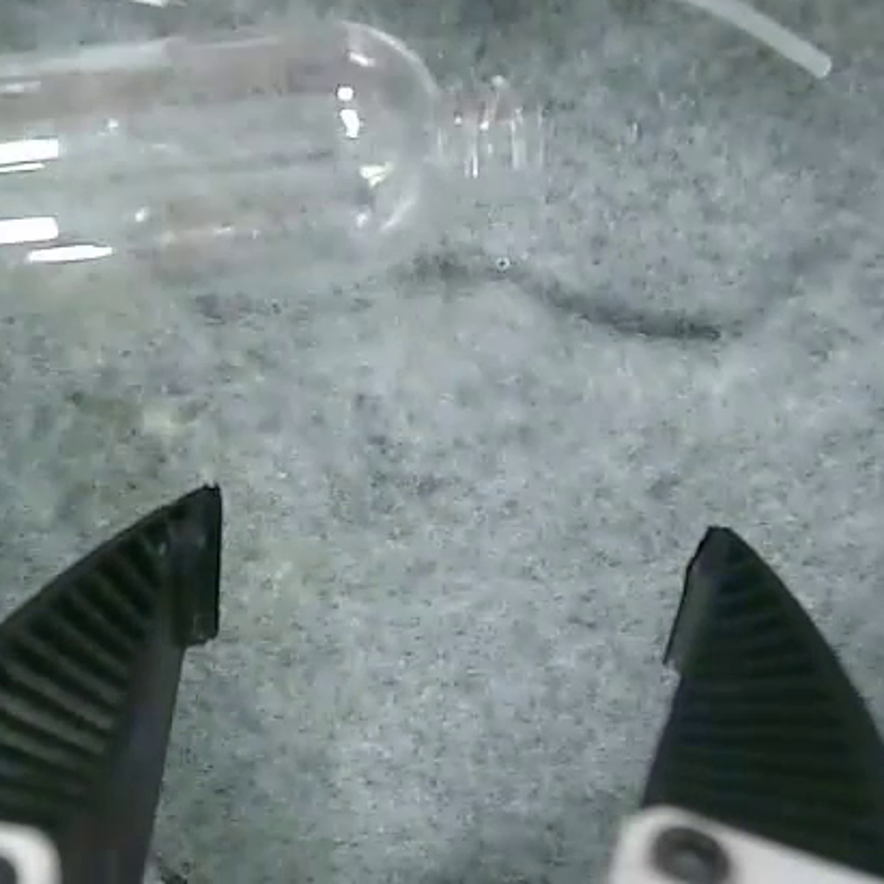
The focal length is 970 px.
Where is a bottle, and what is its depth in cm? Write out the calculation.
Pixel: (239, 162)
Endpoints: (157, 42), (180, 293)
Size in the image = √((180 - 157)² + (293 - 42)²) = 252 px
Real size ≈ 4.7 cm
Distance = focal length × real size / size in the image = 970 × 4.7 / 252 = 18.1 cm
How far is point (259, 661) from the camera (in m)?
0.227
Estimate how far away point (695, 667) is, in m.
0.098
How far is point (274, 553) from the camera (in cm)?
21.5
